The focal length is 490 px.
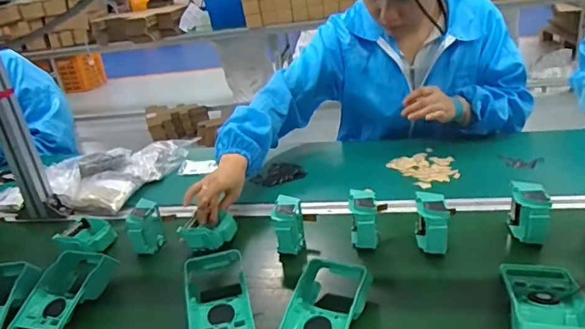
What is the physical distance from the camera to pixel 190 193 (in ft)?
2.763

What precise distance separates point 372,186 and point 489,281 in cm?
32.1

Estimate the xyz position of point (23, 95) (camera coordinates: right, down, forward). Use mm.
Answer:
(-697, -179, 1249)

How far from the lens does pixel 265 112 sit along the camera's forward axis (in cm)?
100.5

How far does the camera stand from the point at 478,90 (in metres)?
1.025

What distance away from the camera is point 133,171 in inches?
41.33

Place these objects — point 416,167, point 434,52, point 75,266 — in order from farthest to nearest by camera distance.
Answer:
point 434,52
point 416,167
point 75,266

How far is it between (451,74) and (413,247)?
0.484 metres

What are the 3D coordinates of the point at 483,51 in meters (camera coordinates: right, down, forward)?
(0.412, -0.245, 1.064)

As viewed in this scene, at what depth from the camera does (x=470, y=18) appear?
1.035 m

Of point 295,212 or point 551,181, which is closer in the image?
point 295,212

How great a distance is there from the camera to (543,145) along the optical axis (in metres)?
1.021

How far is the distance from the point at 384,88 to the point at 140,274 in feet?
2.100

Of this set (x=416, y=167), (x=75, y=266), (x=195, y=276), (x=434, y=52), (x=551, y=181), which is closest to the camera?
(x=195, y=276)

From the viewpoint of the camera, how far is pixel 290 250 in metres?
0.732

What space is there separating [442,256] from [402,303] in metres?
0.119

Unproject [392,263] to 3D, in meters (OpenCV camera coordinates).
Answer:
(0.146, 0.144, 0.708)

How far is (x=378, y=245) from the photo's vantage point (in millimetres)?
751

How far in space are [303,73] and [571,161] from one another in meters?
0.549

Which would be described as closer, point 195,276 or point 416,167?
point 195,276

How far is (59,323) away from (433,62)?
2.805ft

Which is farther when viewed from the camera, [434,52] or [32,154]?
[434,52]

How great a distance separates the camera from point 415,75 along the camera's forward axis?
1098 mm
